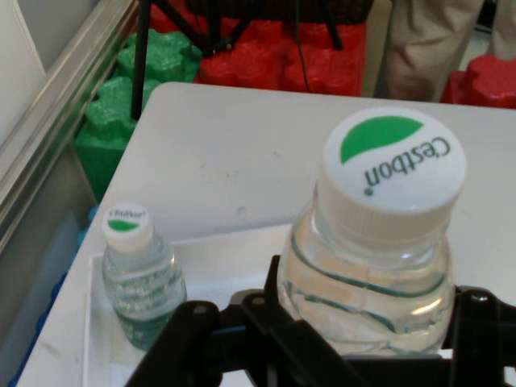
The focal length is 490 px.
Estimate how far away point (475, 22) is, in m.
0.989
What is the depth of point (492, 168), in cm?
60.7
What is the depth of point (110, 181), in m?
0.828
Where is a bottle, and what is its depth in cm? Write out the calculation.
Location: (143, 281)
Endpoints: (106, 289), (175, 257)
Apparent size = √((175 − 106)² + (289 − 257)²) = 76 px
Real size ≈ 5.4 cm
Distance from the camera = focal length × real size ÷ apparent size = 490 × 5.4 ÷ 76 = 34.8 cm
